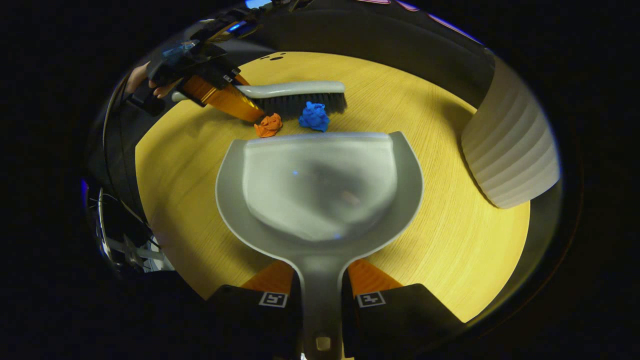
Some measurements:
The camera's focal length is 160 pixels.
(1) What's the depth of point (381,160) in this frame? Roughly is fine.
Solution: That's 17 cm.
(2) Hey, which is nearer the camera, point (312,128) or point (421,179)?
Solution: That would be point (421,179).
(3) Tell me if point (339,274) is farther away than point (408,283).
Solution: No.
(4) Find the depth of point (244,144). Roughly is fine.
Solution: Somewhere near 18 cm.
